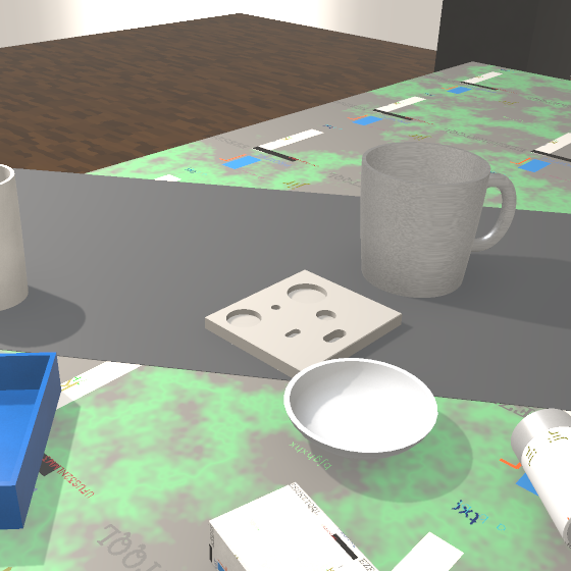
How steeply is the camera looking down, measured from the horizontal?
29 deg.
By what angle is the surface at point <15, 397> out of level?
0 deg.
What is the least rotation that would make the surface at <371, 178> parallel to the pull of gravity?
2 deg.
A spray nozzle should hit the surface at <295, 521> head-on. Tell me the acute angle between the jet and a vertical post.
0 deg.
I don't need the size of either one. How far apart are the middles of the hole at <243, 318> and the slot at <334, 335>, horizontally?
0.06 meters.
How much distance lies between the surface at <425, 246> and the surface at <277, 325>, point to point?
0.11 meters.
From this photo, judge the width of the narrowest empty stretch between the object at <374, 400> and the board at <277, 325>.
0.01 meters.
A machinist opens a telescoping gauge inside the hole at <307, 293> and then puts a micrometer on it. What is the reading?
0.03 meters.
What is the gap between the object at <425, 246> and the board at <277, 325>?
0.03 meters.
